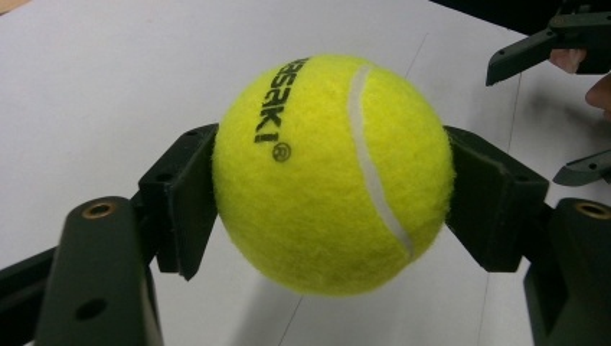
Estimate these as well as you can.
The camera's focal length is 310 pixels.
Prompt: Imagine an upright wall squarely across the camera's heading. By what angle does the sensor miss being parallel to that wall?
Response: About 57 degrees.

